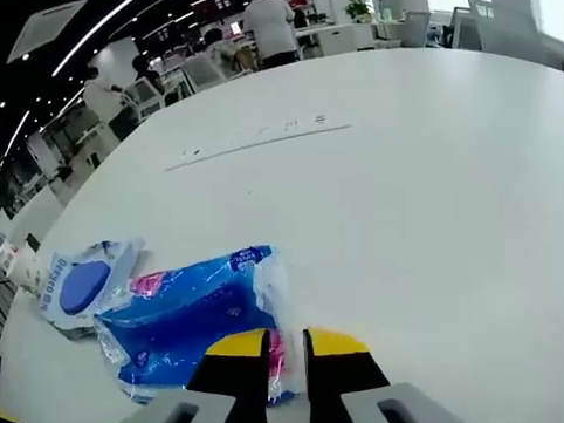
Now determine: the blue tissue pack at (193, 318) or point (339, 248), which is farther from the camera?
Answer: Point (339, 248) is further.
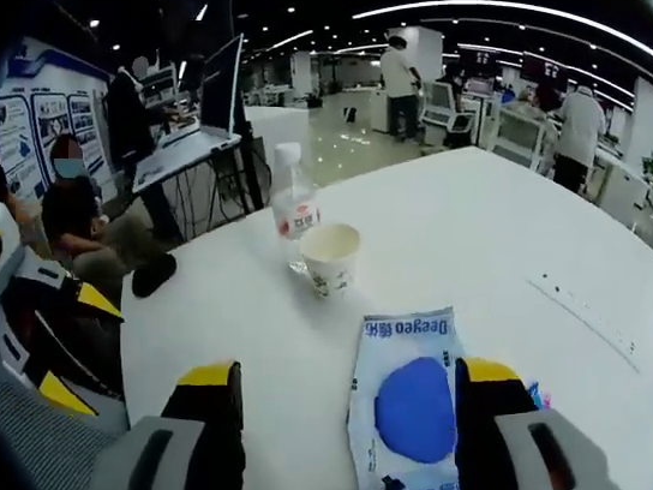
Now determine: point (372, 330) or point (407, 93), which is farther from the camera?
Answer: Point (407, 93) is further.
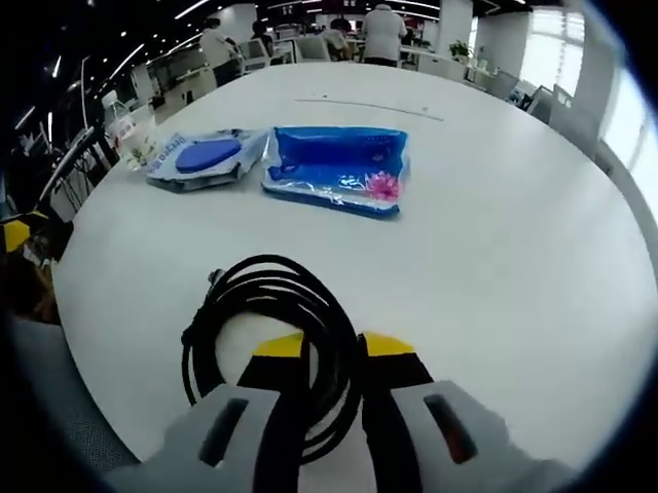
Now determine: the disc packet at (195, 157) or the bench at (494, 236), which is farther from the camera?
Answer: The disc packet is further.
